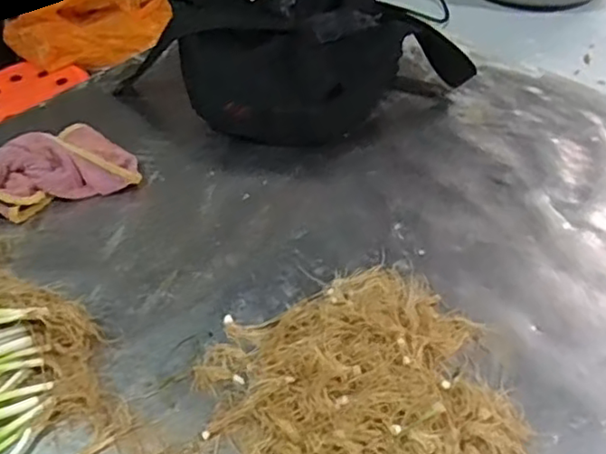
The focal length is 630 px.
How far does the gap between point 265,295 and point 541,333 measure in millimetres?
229

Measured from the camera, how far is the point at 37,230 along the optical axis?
57.6 centimetres

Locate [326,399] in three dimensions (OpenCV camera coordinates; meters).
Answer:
(0.016, 0.124, 0.455)

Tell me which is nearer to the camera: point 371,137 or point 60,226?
point 60,226

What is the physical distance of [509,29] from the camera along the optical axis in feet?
2.801

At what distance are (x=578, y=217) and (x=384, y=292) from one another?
223 mm

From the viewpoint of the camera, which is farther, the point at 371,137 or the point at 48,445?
the point at 371,137

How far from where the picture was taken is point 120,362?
49.3 cm

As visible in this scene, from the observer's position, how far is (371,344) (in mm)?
479

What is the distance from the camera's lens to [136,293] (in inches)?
21.21

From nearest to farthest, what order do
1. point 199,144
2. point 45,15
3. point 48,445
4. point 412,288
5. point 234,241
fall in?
1. point 48,445
2. point 412,288
3. point 234,241
4. point 199,144
5. point 45,15

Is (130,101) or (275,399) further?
(130,101)

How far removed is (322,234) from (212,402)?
18.8 cm

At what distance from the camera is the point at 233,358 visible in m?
0.495

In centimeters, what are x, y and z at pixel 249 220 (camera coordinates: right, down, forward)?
(-5.1, -0.6, 59.4)

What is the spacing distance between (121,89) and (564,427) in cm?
55.1

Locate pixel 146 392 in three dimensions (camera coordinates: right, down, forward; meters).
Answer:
(-0.120, 0.127, 0.480)

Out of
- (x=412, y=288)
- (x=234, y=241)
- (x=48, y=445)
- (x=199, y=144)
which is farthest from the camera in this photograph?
(x=199, y=144)

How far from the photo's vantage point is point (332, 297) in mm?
505

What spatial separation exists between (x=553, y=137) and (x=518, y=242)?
0.154 meters

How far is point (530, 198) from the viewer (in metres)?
0.616

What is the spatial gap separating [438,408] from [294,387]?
102 millimetres

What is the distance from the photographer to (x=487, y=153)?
0.657 meters
